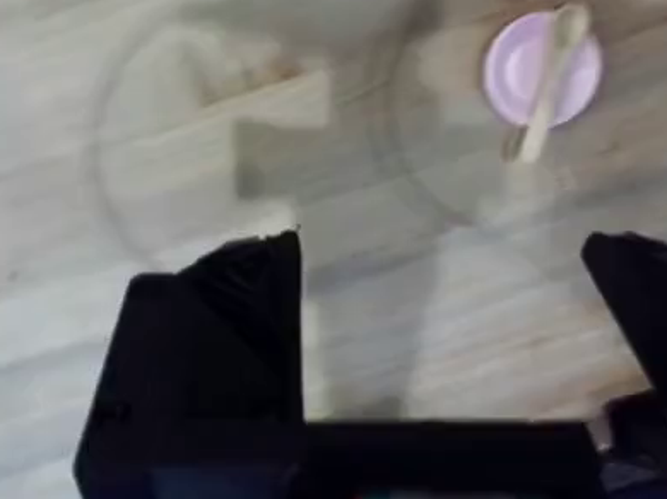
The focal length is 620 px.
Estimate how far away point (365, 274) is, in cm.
46.7
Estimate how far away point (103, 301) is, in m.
0.465
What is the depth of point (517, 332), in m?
0.480
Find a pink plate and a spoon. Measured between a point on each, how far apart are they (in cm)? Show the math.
Pink plate: at (515, 57), depth ~ 43.5 cm
Spoon: at (522, 147), depth ~ 44.2 cm
Offset across the image ~ 6.3 cm
Depth offset = 44.2 - 43.5 = 0.7 cm
Total distance = sqrt(offset across the image**2 + depth offset**2) = sqrt(6.3**2 + 0.7**2) = 6.3 cm
